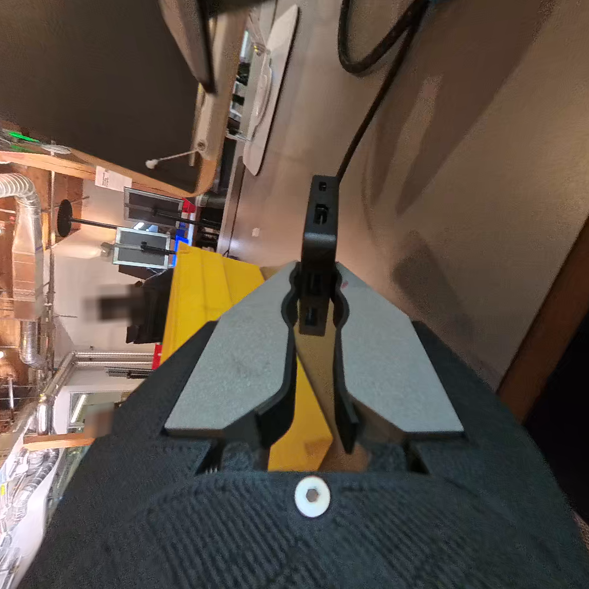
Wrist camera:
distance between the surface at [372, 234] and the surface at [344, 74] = 15.9 centimetres
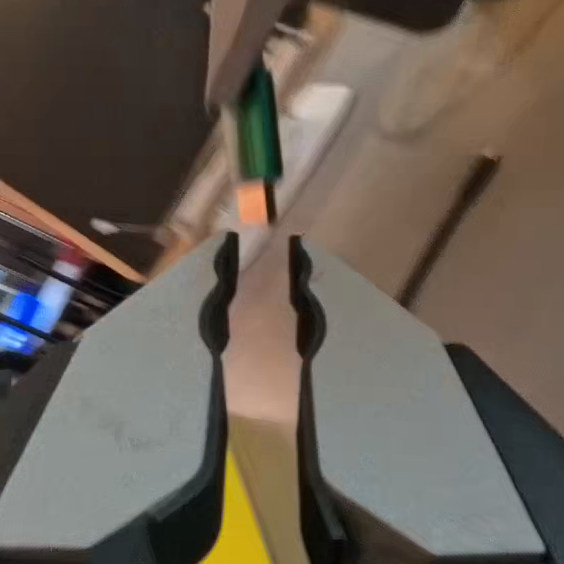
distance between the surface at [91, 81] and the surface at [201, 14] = 12.4 centimetres
